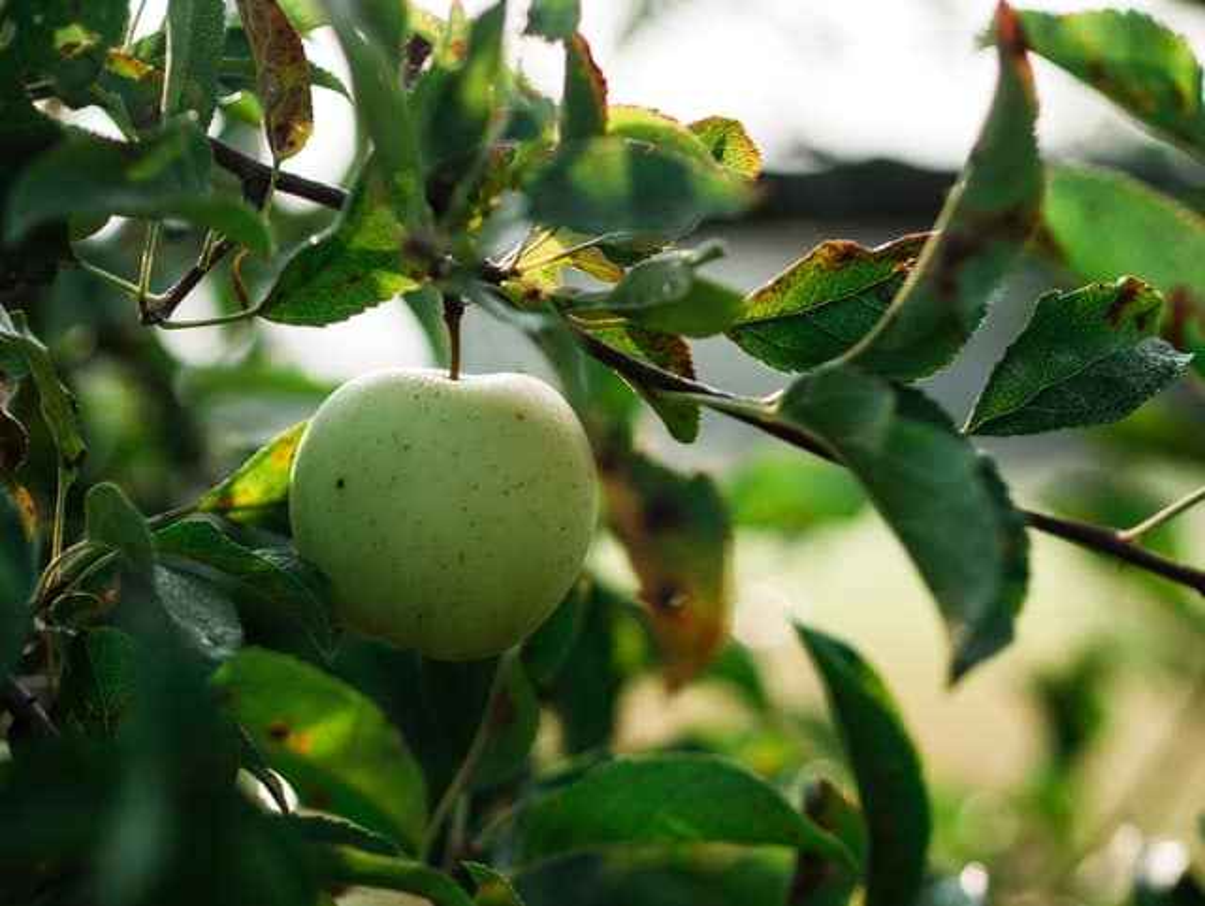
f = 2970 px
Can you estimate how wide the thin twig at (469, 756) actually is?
0.4 cm.
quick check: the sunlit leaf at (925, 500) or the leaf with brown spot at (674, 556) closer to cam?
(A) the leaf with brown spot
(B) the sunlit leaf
(B) the sunlit leaf
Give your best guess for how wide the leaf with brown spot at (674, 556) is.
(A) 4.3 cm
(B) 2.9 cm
(B) 2.9 cm
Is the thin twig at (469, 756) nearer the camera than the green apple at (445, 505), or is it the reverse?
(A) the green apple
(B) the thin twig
(A) the green apple
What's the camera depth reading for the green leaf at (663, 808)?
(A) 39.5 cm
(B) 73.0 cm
(B) 73.0 cm
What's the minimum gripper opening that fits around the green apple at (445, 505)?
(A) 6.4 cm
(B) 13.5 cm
(A) 6.4 cm
